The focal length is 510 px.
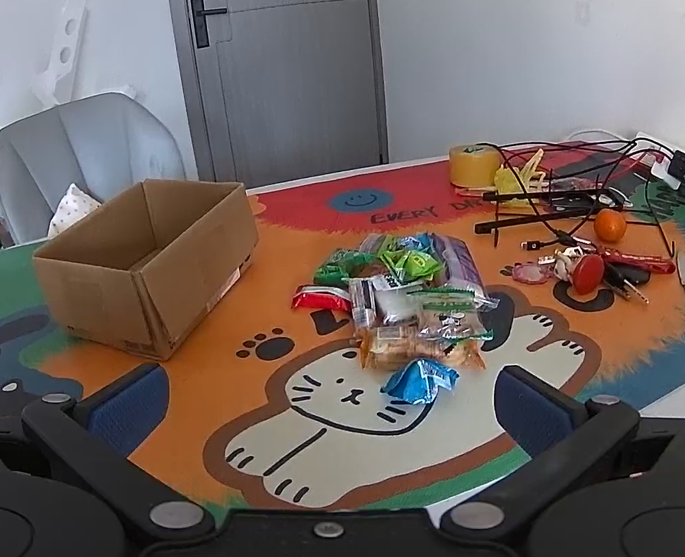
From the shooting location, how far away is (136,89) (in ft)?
6.32

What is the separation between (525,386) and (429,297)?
13.12 inches

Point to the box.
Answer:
(150, 260)

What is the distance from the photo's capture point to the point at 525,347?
17.18 inches

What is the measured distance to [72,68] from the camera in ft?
5.70

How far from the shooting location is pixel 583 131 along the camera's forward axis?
1.01 m

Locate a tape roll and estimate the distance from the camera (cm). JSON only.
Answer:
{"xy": [471, 163], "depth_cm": 74.0}

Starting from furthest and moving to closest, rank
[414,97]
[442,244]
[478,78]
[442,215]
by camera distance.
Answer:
[414,97]
[478,78]
[442,215]
[442,244]

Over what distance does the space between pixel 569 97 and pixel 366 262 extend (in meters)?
0.79

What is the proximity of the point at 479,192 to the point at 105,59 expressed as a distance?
5.870 feet

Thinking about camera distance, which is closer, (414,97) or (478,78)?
(478,78)

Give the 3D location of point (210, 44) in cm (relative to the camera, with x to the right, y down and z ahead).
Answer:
(-55.1, -97.5, 193.4)

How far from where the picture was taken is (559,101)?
3.507 ft

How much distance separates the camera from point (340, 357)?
1.483ft

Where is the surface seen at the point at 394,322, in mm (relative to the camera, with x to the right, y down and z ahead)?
(47, 40, 460)

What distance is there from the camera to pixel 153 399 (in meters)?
0.12

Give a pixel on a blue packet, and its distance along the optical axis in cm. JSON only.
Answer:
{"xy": [419, 380], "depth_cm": 38.3}

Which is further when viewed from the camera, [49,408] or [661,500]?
[49,408]

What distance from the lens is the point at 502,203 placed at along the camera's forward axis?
2.282ft

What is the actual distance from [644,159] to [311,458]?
0.77m
